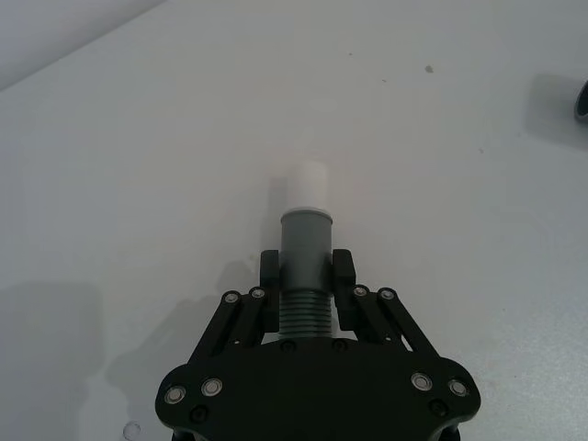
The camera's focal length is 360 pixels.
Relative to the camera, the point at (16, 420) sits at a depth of 15 cm.
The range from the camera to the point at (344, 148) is 20 cm.
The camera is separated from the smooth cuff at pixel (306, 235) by 17 cm.
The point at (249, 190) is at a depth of 20 cm.
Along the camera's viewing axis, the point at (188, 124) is 21 cm out.
